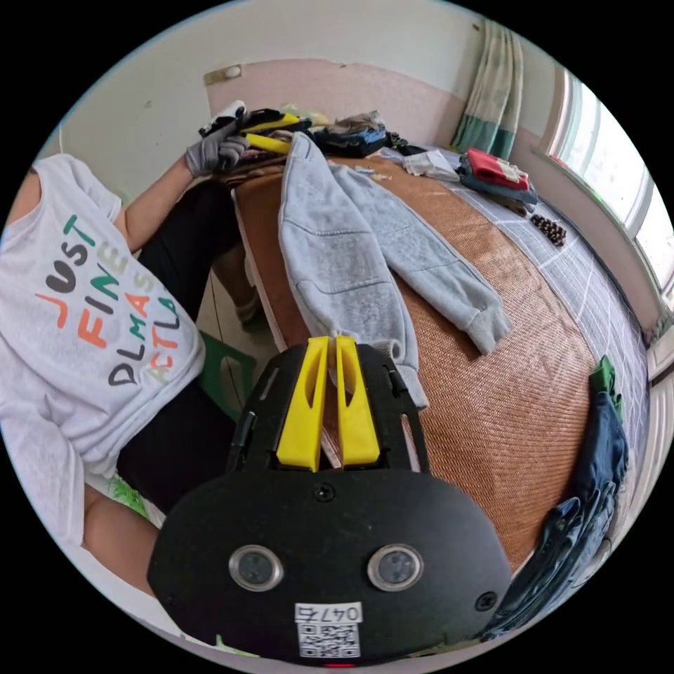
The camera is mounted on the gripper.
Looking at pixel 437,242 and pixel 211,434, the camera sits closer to pixel 211,434.
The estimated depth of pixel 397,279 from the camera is 296 mm.
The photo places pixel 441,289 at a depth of 279 mm.
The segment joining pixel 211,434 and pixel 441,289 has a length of 452 mm.
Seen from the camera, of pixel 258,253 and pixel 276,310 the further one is pixel 258,253.
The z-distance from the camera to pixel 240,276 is 600 mm.
